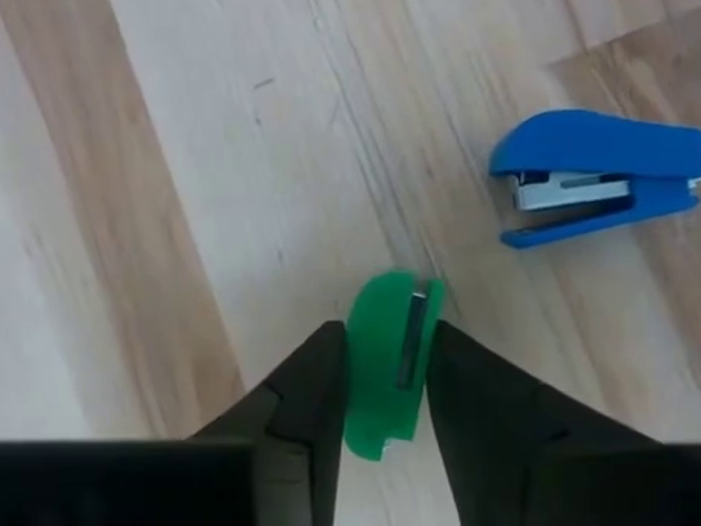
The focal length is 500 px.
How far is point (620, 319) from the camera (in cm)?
10.9
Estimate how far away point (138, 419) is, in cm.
12.4
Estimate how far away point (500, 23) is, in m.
0.110
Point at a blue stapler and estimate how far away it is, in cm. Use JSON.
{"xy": [580, 157], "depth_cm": 9.2}
